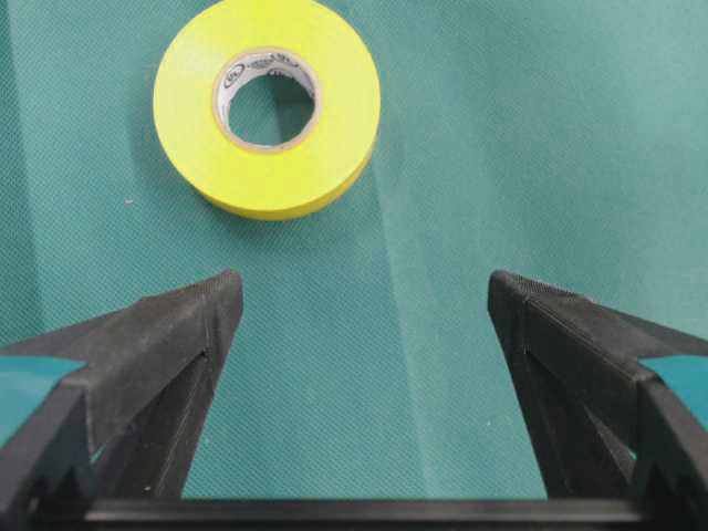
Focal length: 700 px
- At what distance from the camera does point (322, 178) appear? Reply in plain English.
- Maybe 22.7 centimetres.
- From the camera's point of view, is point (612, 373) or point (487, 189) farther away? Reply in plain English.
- Looks like point (487, 189).
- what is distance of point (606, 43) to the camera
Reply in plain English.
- Its depth is about 25.3 centimetres.
